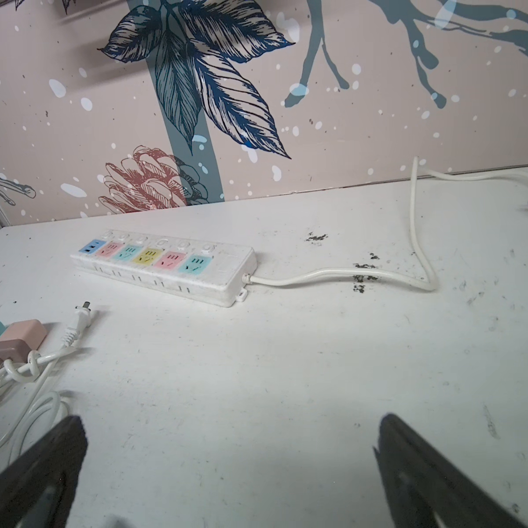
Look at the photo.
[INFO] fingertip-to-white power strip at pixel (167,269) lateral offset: 7.7 centimeters left.
